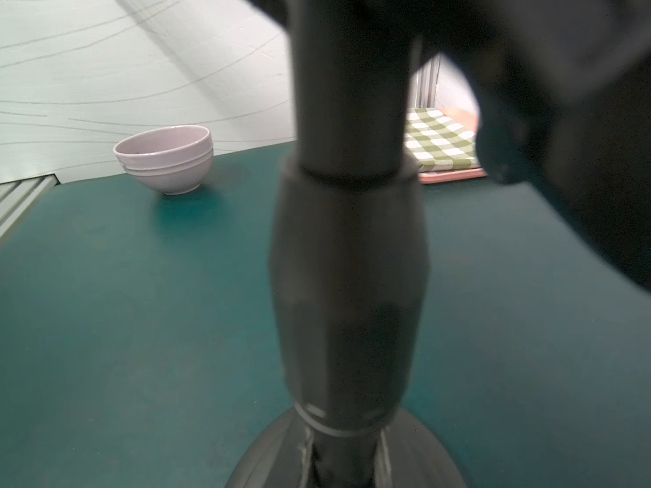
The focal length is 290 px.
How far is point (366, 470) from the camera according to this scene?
0.066m

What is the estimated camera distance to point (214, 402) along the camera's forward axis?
0.187m

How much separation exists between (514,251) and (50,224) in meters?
0.540

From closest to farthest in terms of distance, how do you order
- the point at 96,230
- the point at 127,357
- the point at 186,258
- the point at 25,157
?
the point at 127,357
the point at 186,258
the point at 96,230
the point at 25,157

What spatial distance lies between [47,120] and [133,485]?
1.811 ft

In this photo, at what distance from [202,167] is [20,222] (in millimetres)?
234

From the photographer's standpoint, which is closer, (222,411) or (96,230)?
(222,411)

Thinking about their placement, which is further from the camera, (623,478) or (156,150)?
(156,150)

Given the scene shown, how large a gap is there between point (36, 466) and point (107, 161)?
490 millimetres

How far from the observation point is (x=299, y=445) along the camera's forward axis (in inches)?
2.73

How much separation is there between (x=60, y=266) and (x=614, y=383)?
47.2 cm

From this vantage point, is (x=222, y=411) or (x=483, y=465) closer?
(x=483, y=465)

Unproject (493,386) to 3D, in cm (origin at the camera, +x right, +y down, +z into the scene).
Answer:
(10.6, 8.3, 18.2)

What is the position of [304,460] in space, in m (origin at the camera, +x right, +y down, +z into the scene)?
(-0.004, 0.046, 0.068)

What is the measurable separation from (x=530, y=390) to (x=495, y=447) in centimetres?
4.6

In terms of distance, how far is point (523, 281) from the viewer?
251 mm

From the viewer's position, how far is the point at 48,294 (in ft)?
0.905

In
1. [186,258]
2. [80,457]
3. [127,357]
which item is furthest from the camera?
[186,258]

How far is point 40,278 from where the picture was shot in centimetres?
29.5

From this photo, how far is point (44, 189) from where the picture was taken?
0.471 metres

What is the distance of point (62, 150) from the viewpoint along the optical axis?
0.500 meters

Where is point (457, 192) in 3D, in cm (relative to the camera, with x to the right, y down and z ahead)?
(17.8, -6.4, 38.5)

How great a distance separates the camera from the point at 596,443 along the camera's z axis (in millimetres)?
153
